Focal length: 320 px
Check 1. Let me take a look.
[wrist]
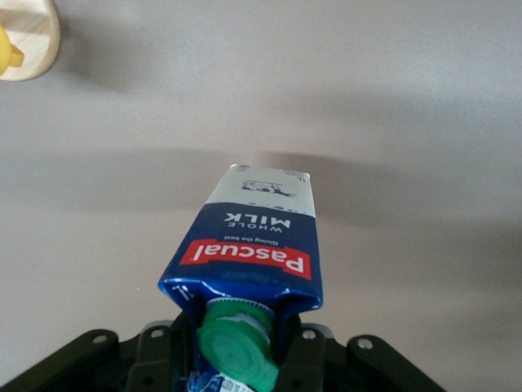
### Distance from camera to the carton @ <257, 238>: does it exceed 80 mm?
Yes.

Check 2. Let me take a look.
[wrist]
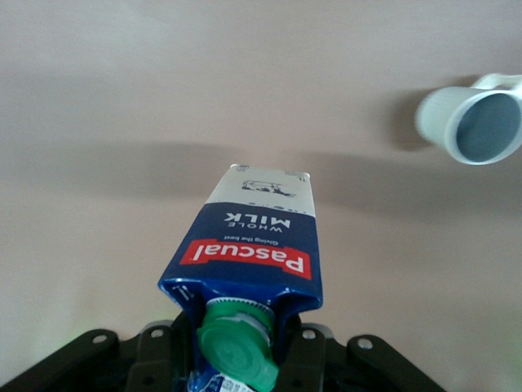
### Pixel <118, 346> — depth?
110 mm.

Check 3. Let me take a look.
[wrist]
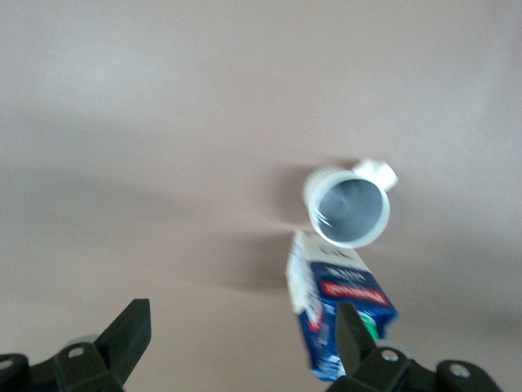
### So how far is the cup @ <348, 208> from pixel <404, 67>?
197 mm.

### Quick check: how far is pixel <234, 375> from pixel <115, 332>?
445 mm.

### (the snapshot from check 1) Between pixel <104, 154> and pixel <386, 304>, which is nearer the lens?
Pixel <104, 154>.

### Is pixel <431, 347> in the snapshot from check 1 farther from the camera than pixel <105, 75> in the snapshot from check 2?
Yes.

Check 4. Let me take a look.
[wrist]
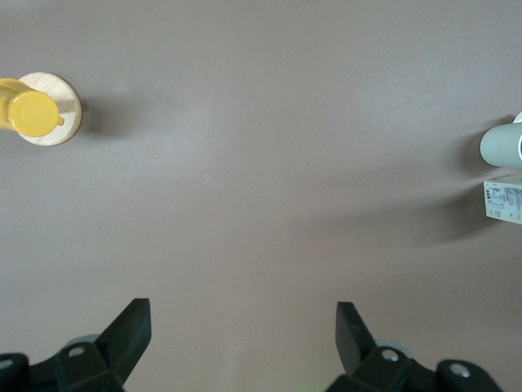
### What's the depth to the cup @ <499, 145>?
539 mm.

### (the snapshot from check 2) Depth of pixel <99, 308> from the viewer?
602 mm.

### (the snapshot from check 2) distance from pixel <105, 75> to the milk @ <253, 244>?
407 mm.

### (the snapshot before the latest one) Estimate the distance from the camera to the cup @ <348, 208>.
442 mm.

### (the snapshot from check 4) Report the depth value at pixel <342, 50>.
570 mm.

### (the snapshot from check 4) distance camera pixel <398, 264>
625 mm.

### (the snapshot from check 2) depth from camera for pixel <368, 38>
400 mm.

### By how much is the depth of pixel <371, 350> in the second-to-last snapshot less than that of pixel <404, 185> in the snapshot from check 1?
312 mm.

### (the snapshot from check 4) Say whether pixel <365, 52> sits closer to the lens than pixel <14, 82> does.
No.

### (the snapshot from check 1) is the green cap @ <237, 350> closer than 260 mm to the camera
Yes.

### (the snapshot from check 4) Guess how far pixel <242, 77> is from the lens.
576 mm.

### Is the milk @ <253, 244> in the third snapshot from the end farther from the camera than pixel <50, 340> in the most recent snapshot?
No.

